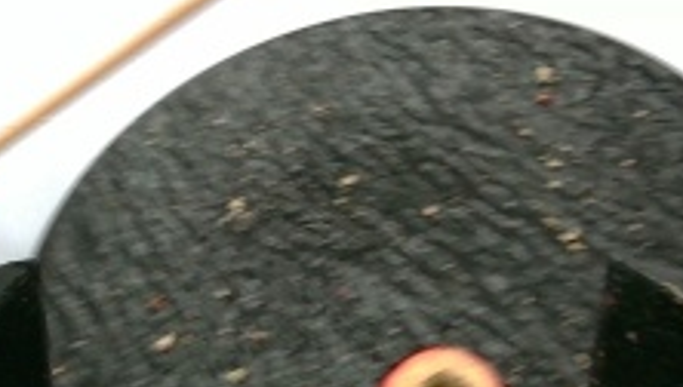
Tell me the distance between the camera and the plate at [413, 158]. Give it in cm.
Answer: 21.7
Tell me the distance between the camera and point [638, 204]. Give it in cm.
Answer: 18.3
Tell me the distance between the camera and point [355, 142]. Give it in cm.
Answer: 22.7
